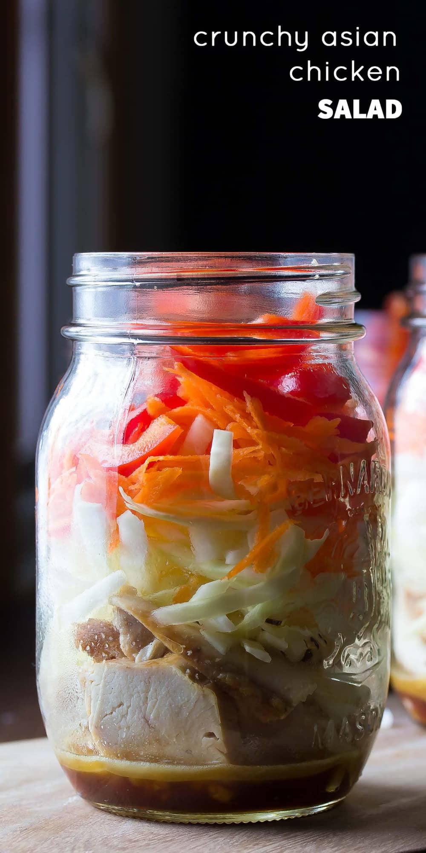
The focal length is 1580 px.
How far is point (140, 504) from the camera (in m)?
0.348
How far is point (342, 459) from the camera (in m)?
0.363
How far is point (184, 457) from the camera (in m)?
0.348
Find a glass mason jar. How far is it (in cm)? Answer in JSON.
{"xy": [212, 539], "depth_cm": 34.5}
